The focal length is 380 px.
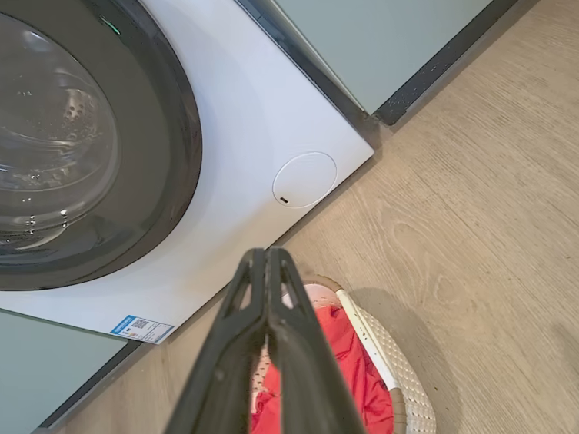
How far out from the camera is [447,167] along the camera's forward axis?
0.58 meters

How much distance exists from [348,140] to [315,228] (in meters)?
0.17

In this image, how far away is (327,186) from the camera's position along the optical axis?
2.165 feet

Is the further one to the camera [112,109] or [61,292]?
[61,292]

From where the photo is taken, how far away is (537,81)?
0.55m

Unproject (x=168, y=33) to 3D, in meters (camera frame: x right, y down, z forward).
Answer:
(-0.137, -0.209, 0.411)

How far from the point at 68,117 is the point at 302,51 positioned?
1.032ft

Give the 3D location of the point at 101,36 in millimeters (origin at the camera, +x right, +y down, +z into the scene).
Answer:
(-193, -186, 366)

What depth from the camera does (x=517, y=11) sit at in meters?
0.61

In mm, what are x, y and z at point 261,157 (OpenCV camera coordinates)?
(-43, -90, 569)

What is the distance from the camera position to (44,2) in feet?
1.10

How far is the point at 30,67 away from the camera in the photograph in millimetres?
400

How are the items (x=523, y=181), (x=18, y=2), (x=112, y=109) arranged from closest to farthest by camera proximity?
(x=18, y=2) → (x=112, y=109) → (x=523, y=181)

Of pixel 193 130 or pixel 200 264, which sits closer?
pixel 193 130

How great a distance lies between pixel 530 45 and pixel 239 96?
45.1 centimetres

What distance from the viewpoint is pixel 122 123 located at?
1.464ft

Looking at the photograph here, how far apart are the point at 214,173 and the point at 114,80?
0.642 ft

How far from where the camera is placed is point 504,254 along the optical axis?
0.48 m

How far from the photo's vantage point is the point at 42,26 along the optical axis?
0.35 metres

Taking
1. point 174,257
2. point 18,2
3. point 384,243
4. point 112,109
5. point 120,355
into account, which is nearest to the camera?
point 18,2

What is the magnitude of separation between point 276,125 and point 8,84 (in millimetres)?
336

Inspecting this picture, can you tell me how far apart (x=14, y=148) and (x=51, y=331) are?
0.39m

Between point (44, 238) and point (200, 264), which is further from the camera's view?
point (200, 264)
